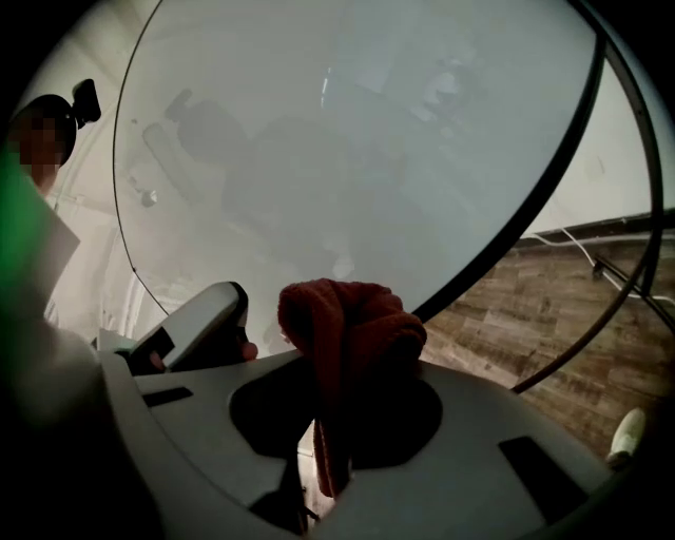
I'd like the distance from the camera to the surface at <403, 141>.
Estimated at 9.7 centimeters.

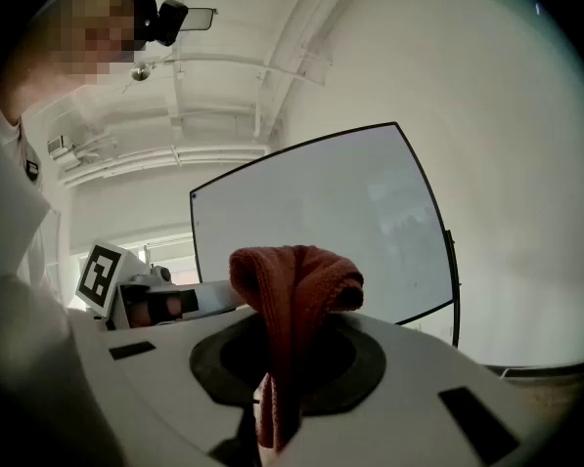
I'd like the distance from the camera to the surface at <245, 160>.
Estimated at 251.9 centimeters.

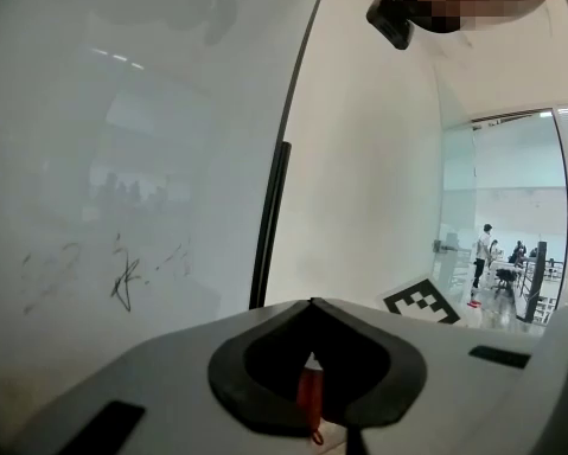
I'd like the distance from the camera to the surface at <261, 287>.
Estimated at 27.6 centimeters.

